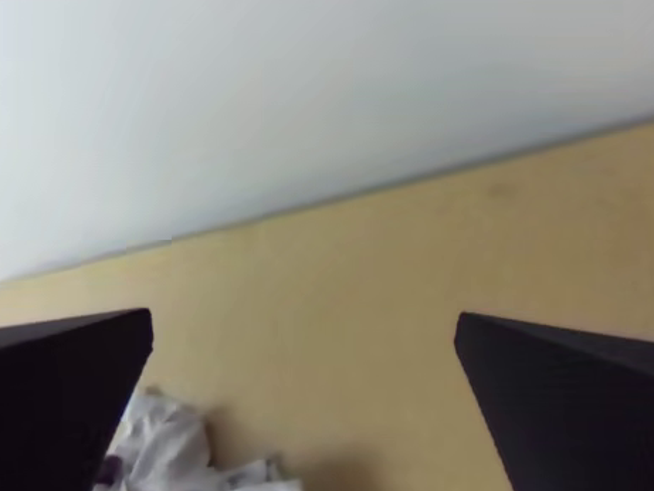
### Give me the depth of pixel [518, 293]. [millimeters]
410 mm or so.

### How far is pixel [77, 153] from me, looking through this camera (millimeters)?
It's about 553 mm away.

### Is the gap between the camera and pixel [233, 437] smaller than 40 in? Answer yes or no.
Yes.

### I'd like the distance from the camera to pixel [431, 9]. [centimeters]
It's about 41.2 cm away.

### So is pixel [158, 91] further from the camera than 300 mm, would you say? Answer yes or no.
Yes.

